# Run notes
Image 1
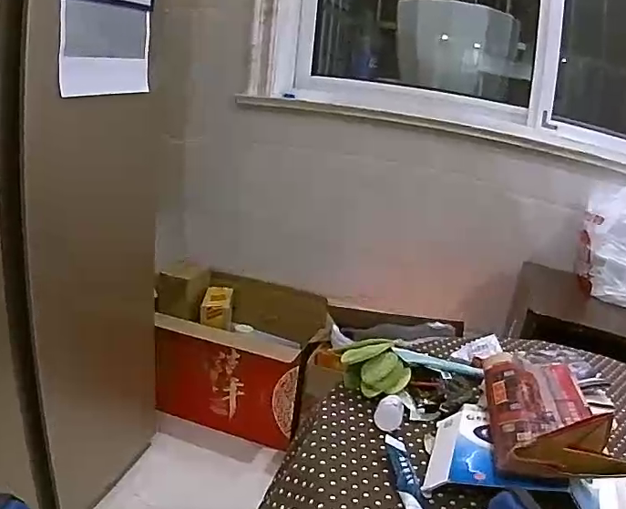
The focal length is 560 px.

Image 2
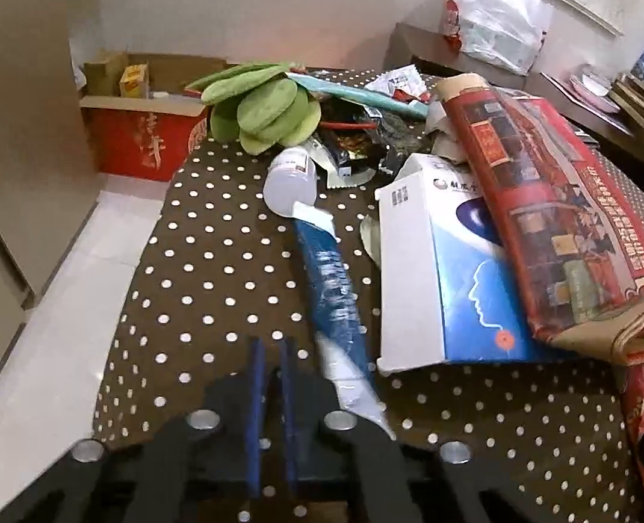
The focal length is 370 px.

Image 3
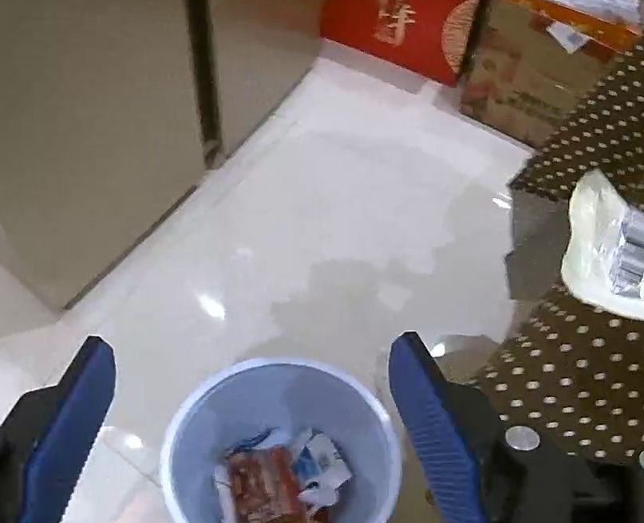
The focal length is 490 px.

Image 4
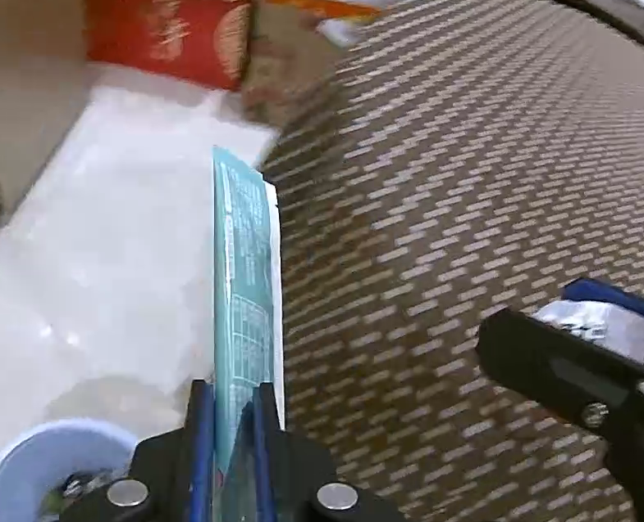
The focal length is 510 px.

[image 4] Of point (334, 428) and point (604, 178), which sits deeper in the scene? Probably point (604, 178).
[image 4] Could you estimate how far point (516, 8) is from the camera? Around 0.40 m.
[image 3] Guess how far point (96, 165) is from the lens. The camera is 0.69 m from point (96, 165).
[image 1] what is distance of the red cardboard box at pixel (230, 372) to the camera Maybe 1.51 m.
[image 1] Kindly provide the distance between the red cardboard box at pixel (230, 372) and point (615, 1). My estimate is 1.51 m.
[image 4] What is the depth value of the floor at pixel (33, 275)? Roughly 0.88 m from the viewpoint.
